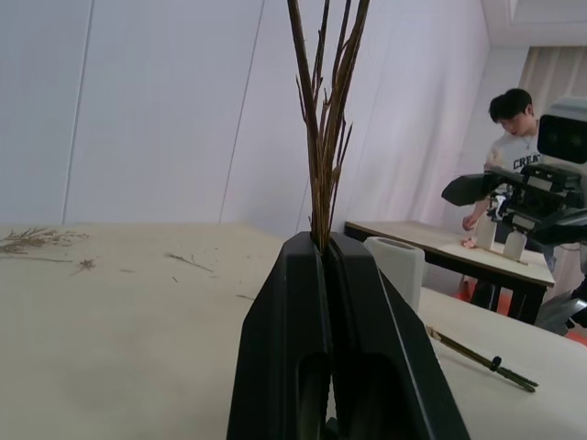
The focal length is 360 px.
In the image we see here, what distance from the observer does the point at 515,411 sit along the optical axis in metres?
0.36

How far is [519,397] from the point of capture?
389 millimetres

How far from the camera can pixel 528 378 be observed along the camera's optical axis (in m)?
0.44

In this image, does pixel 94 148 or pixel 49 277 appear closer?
pixel 49 277

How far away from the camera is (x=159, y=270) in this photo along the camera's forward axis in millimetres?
487

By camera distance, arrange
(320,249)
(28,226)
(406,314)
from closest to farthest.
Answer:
(406,314) → (320,249) → (28,226)

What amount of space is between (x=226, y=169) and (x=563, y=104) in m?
0.68

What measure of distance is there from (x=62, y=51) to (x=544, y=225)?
2.090ft

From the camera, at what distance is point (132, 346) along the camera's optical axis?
30.7 centimetres

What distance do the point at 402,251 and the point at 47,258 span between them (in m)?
0.41

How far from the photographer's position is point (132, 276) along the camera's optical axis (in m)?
0.45

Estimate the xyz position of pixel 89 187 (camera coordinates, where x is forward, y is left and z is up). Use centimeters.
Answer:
(61.7, 34.7, 6.1)

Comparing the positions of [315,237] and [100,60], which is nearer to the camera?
[315,237]

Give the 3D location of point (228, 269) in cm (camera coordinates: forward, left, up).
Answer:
(56.0, 9.9, -7.2)

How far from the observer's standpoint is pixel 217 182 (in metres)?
0.83

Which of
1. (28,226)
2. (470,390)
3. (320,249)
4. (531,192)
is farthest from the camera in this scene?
(28,226)

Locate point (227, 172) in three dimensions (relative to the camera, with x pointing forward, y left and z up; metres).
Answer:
(0.844, 0.151, 0.117)

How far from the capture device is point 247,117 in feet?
2.73

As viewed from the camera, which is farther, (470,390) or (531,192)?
(470,390)

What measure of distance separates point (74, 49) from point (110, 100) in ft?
0.28

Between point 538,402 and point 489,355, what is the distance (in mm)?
97

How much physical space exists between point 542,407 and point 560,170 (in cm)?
27.0

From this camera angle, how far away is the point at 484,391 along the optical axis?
0.38 meters
